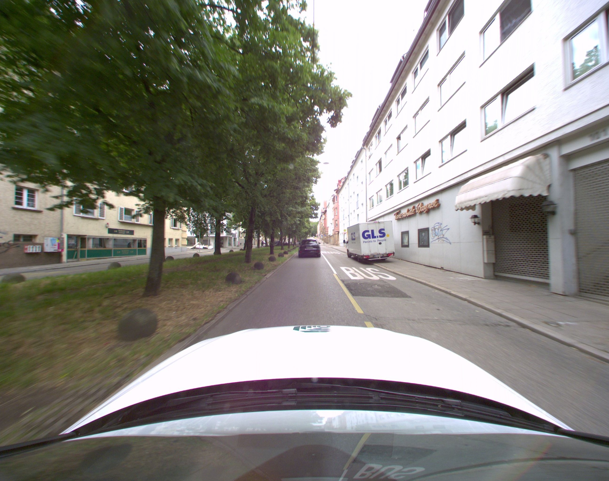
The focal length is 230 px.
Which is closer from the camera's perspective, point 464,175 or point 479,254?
point 479,254

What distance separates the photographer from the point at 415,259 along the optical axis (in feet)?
46.4

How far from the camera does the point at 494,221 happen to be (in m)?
8.60

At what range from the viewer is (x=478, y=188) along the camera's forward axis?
7.52m

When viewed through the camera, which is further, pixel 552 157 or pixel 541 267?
pixel 541 267

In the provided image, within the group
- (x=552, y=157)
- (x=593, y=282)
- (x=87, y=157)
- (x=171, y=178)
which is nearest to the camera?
(x=87, y=157)

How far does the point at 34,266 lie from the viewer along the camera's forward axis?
49.7 ft

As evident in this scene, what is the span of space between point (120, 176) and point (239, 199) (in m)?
10.8

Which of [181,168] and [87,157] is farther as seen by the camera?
[181,168]

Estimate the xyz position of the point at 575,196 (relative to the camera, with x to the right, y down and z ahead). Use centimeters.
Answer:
(698, -110, 596)

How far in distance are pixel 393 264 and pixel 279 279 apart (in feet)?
27.0

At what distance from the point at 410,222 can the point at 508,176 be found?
8.63 meters

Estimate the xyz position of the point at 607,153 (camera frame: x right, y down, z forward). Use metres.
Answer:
(6.72, -1.90, 5.13)

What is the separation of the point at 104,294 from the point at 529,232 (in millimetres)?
13410

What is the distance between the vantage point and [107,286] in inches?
237

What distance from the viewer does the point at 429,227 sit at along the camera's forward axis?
12391mm

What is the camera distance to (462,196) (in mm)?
8254

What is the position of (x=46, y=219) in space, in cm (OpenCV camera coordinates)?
(-1830, -137, 1589)

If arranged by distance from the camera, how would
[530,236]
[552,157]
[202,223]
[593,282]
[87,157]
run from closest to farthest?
[87,157]
[593,282]
[552,157]
[530,236]
[202,223]

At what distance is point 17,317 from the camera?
3751mm

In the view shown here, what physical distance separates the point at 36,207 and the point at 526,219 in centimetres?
2799

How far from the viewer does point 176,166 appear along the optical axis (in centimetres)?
391

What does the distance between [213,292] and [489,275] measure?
9.62 m
